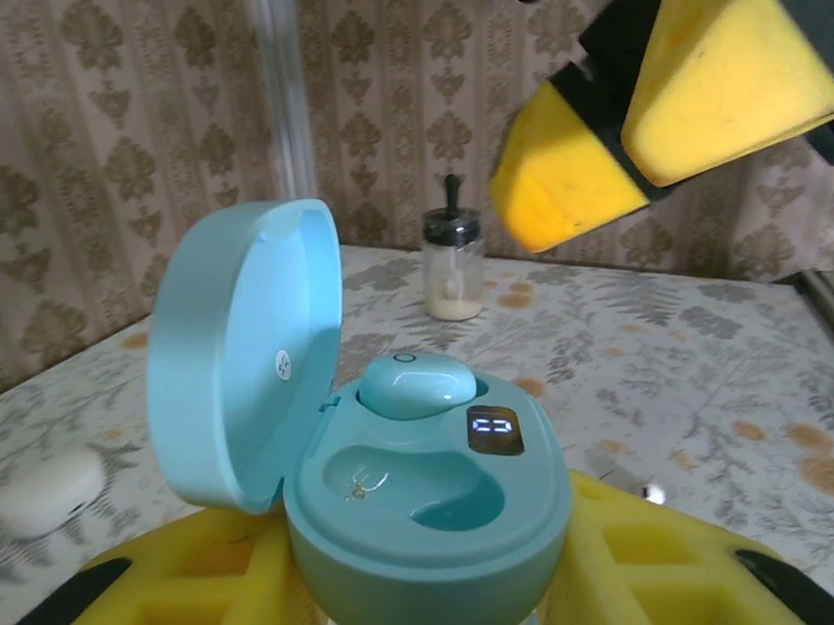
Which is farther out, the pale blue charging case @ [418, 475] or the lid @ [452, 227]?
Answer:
the lid
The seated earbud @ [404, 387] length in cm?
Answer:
approximately 2.1 centimeters
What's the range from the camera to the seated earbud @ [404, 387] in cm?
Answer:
approximately 8.6 centimeters
